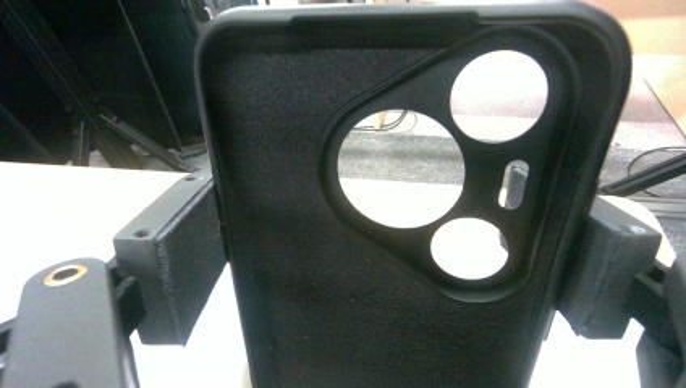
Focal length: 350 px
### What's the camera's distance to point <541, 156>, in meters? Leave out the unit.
0.07

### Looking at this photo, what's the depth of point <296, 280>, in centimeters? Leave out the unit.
9

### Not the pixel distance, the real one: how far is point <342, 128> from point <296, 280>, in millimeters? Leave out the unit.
40

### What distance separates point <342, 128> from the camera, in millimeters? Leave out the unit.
74

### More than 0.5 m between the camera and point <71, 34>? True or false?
true

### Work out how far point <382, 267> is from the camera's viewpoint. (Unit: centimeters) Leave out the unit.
8

